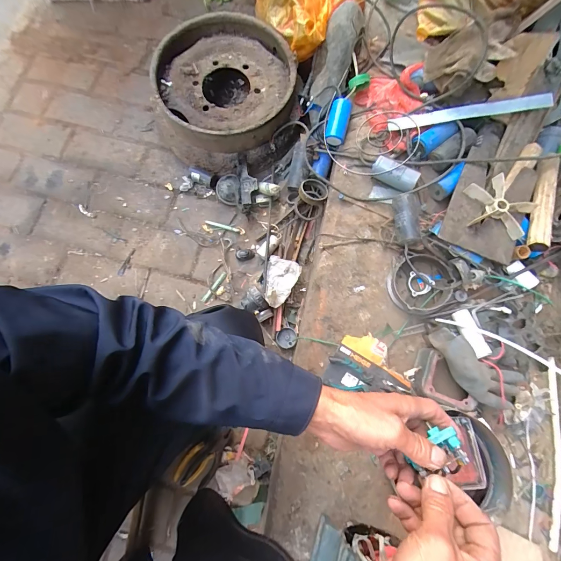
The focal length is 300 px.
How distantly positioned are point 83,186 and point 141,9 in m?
0.97

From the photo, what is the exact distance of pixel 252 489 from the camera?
2.384 ft

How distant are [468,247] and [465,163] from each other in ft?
0.63

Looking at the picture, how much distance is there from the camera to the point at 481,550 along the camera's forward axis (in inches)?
9.62

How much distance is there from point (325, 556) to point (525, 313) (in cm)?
62.2

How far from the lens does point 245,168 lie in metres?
0.88

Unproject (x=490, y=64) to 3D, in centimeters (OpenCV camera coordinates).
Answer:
(44.5, -45.8, 63.3)

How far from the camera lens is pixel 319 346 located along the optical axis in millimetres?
677

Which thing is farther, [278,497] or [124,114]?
[124,114]

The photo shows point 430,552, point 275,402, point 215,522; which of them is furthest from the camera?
point 215,522

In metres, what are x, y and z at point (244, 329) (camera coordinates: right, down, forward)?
(-0.050, 0.067, 0.415)

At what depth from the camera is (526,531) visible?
0.57 meters

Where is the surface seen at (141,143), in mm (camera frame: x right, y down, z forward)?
(-473, -467, 1018)

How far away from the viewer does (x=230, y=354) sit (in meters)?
0.32

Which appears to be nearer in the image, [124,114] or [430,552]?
[430,552]

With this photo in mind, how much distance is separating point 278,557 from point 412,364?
0.44 meters

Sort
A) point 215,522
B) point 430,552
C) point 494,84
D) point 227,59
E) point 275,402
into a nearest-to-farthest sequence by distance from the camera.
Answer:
point 430,552
point 275,402
point 215,522
point 494,84
point 227,59

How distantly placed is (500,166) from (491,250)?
216 mm

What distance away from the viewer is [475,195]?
2.034 ft

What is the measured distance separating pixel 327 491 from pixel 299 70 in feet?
3.67

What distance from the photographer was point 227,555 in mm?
505

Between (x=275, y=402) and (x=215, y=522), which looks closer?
(x=275, y=402)

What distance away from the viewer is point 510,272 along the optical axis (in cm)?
66.2
